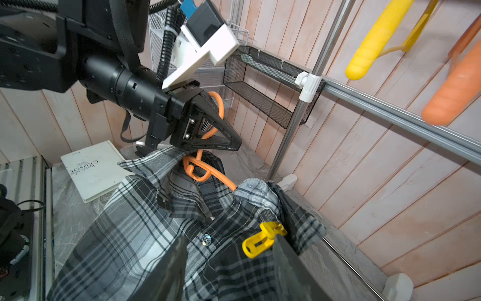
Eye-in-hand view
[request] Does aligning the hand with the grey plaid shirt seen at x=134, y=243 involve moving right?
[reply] no
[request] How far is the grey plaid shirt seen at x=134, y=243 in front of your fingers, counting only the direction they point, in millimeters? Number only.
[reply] 83
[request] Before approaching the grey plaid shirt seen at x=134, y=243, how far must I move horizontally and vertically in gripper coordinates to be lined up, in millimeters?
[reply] left 129; down 117
